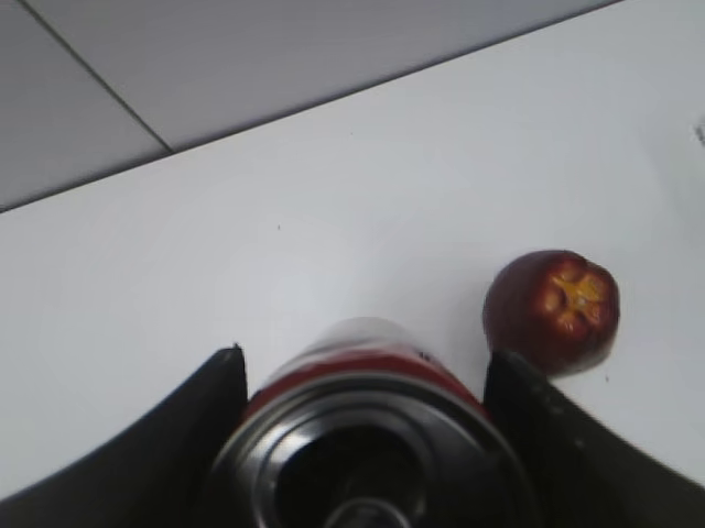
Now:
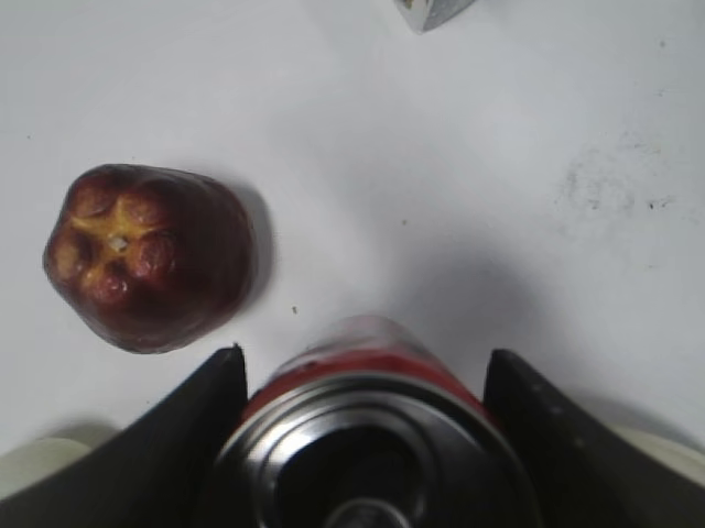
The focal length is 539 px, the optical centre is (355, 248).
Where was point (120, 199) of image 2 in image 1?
[588, 276]
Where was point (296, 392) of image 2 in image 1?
moved
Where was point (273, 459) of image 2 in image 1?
moved
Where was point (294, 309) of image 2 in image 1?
[608, 380]
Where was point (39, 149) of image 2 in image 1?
[453, 222]
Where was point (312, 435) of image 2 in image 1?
moved
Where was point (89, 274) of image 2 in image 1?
[564, 316]
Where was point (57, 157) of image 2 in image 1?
[464, 231]
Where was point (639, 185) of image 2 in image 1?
out of view
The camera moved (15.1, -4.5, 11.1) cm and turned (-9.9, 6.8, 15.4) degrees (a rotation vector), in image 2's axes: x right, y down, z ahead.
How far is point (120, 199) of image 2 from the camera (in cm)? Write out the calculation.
Same point in image 1: (588, 276)
Lens distortion: small
Without the rotation = (588, 276) rotated by (9.9, -6.8, -15.4) degrees = (506, 131)
Parallax in x = 506 - 120 = 386 px
Pixels from centre = 506 - 355 = 151 px
Depth = (focal length * move right - pixels from centre * move ahead) / parallax = (539 * 15.1 - 151 * 11.1) / 386 = (8138.9 - 1676.1) / 386 = 6462.8 / 386 = 16.7 cm
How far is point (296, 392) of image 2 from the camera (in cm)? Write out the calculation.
Same point in image 1: it moved, so can't triangulate
Depth ≈ 9.0 cm
